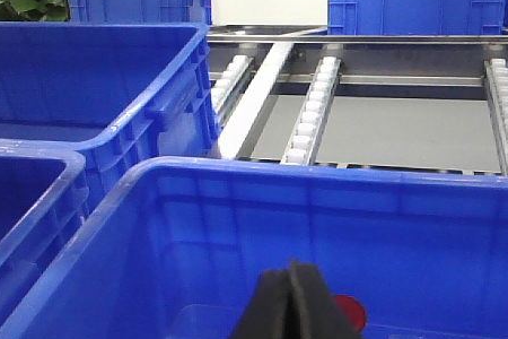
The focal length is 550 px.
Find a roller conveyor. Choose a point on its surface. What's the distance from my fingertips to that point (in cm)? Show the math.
Where the fingertips would meet: pixel (289, 309), depth ≈ 11.7 cm
Roller conveyor: pixel (309, 109), depth ≈ 84.1 cm
Ahead = object depth - fingertip depth = 84.1 - 11.7 = 72.4 cm
Right of the fingertips ≈ 3.5 cm
Down from the fingertips ≈ -10.8 cm
Straight-line distance = √(ahead² + right² + down²) = √(72.4² + 3.5² + (-10.8)²) = 73.3 cm
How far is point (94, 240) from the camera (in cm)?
37.0
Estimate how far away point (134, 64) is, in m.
0.75
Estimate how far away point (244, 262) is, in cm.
47.0
